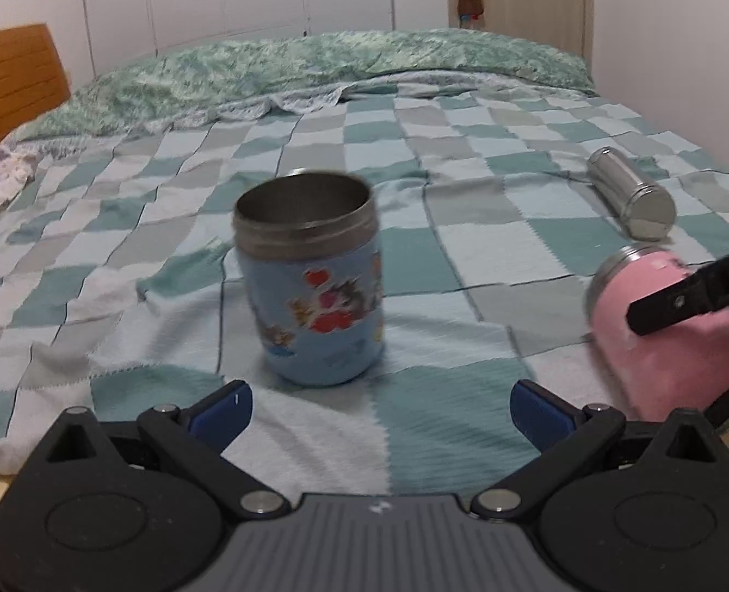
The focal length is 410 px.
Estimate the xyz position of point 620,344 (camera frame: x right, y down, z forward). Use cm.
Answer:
(14.6, 2.9, 19.9)

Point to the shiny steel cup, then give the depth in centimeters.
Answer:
(632, 193), 35.2 centimeters

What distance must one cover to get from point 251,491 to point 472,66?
1.094 m

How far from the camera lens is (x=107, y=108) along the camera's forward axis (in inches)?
36.28

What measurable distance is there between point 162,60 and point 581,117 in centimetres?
118.3

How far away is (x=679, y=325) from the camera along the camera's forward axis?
16.0cm

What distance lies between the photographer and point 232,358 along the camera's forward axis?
27.0cm

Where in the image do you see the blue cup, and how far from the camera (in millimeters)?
(312,284), 199 millimeters

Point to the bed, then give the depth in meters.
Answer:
(439, 225), 0.401 meters

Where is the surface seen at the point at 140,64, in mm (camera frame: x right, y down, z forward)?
(-716, -717, 983)

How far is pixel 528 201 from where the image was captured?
1.422ft

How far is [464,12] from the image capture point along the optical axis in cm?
176.3

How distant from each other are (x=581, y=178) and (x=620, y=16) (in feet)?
7.127

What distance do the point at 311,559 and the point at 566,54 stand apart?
1.425 meters

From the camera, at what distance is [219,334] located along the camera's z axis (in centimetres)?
28.5

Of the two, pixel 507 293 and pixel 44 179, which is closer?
pixel 507 293

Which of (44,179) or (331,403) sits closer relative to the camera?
(331,403)

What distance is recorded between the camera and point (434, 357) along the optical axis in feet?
0.861

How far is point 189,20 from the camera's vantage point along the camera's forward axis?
168.2cm

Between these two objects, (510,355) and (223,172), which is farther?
(223,172)
